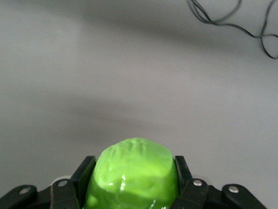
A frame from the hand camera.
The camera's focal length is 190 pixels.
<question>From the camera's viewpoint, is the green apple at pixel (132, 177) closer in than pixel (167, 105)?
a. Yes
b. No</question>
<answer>a. Yes</answer>
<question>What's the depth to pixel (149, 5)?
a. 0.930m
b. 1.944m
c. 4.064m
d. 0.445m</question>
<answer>d. 0.445m</answer>
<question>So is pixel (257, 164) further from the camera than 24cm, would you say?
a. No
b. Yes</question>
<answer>b. Yes</answer>
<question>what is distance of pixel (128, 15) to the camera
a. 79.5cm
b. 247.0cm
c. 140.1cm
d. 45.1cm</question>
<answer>d. 45.1cm</answer>
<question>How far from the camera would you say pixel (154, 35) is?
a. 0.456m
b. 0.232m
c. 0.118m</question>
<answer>a. 0.456m</answer>
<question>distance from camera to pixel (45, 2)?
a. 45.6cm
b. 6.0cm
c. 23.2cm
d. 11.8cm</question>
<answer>a. 45.6cm</answer>
